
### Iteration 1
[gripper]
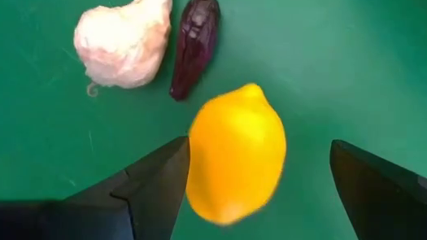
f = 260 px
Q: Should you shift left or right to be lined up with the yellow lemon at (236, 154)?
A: Left
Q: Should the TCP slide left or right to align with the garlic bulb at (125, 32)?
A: Left

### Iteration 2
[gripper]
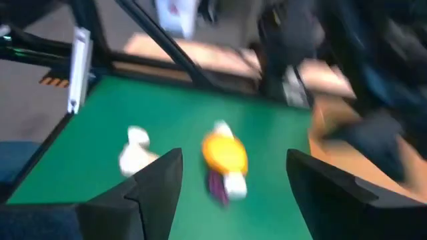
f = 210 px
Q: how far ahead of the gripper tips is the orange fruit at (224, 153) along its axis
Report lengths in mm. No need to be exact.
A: Approx. 178 mm

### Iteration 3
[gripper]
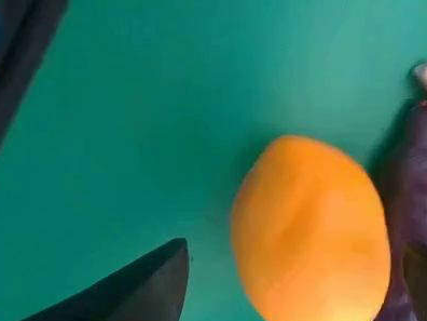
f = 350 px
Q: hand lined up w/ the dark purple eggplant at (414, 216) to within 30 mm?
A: No

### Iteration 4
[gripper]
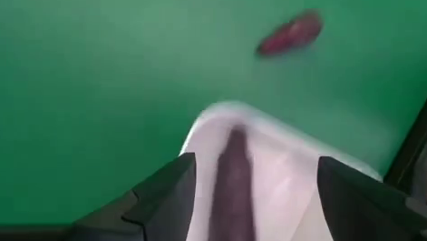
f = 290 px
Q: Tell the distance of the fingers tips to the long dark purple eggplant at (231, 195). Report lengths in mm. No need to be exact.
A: Approx. 158 mm

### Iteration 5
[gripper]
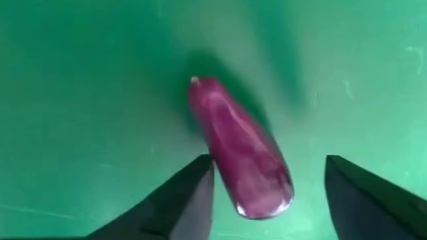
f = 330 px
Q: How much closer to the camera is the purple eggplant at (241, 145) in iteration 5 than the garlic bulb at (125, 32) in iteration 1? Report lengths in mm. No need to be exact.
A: 26 mm
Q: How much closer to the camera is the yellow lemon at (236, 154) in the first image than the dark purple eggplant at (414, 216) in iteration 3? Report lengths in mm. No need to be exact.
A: 29 mm
